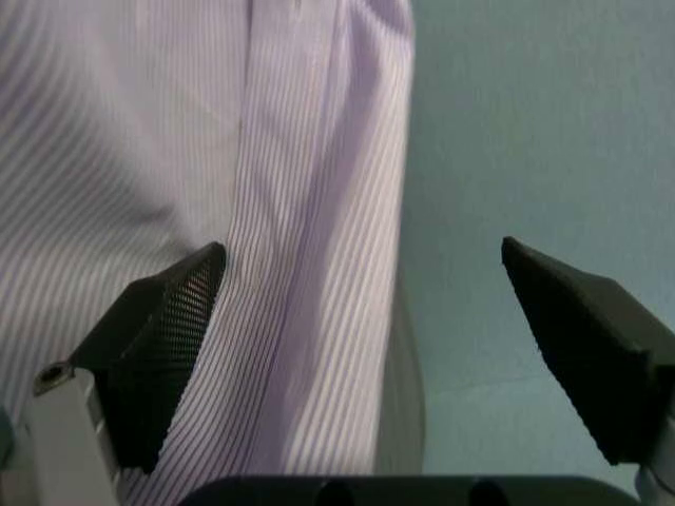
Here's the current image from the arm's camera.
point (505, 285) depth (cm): 37.4
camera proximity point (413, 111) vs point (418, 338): point (413, 111)
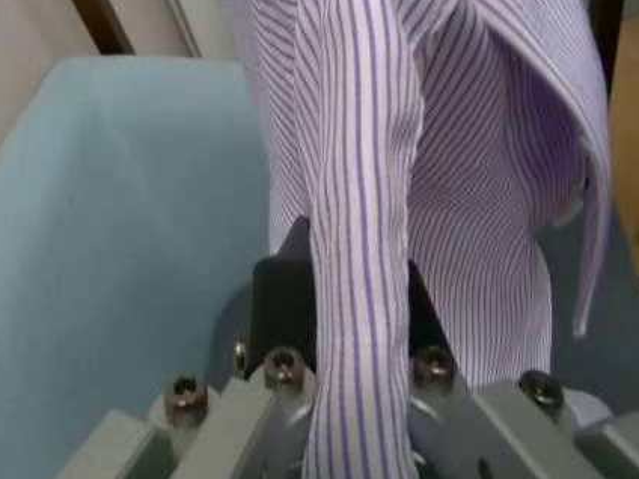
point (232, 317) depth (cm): 80.8
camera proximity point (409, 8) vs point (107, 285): point (409, 8)
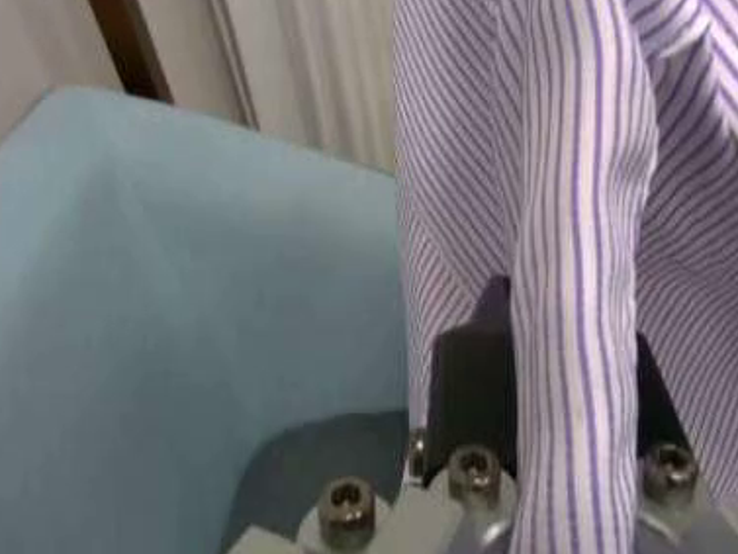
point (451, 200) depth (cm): 17.3
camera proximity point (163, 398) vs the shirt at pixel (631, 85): shirt at pixel (631, 85)
